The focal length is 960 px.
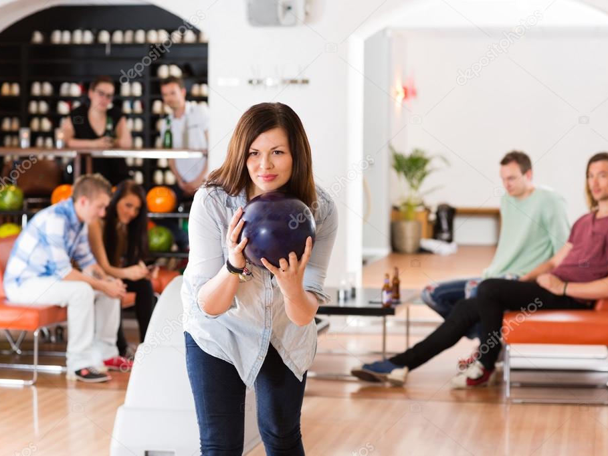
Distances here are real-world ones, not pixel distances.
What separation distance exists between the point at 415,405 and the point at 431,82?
9.31 m

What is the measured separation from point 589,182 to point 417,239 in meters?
7.63

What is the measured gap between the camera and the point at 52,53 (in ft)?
35.5

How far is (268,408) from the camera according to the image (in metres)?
2.25

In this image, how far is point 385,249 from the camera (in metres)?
12.3

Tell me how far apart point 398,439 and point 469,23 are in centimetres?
864

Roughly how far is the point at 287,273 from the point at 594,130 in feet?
40.1

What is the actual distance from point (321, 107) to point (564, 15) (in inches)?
244

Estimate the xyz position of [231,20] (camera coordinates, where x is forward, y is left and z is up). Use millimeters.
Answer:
(6465, 493, 1403)

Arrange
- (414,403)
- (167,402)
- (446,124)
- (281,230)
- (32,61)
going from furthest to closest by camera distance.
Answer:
(446,124) > (32,61) > (414,403) > (167,402) > (281,230)

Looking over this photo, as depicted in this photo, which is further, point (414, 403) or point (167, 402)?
point (414, 403)

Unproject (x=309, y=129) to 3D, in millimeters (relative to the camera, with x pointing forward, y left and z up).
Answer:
(6501, -36, 670)

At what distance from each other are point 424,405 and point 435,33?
340 inches

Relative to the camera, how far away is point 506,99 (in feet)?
43.8

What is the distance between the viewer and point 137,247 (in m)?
5.85

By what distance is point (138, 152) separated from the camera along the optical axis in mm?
6482

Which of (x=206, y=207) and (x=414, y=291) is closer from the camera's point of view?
(x=206, y=207)

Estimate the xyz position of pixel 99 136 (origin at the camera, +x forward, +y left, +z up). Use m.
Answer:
(6.85, 1.46, 0.66)

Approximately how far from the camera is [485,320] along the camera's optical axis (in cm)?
495

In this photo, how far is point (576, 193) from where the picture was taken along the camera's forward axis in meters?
13.3

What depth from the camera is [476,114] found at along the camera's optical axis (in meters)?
13.4

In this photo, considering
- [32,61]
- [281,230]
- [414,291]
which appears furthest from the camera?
[32,61]

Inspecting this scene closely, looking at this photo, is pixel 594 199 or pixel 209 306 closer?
pixel 209 306
